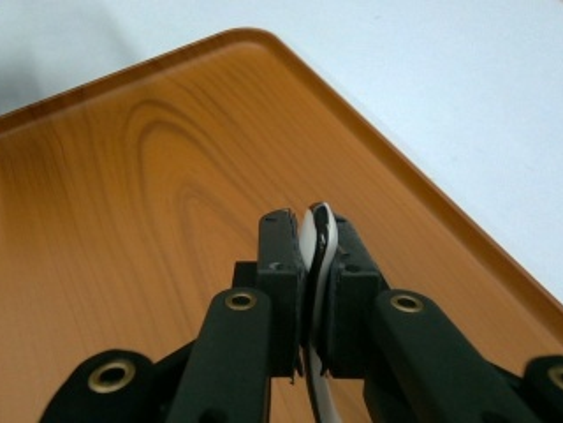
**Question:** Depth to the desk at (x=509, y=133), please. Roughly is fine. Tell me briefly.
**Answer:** That's 255 mm.

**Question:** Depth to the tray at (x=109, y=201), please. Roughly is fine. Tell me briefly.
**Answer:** That's 235 mm.

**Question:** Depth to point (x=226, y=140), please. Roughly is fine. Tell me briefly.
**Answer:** That's 260 mm.

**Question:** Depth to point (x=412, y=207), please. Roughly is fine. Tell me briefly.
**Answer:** That's 222 mm.

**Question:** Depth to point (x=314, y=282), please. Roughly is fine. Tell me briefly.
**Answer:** That's 84 mm.

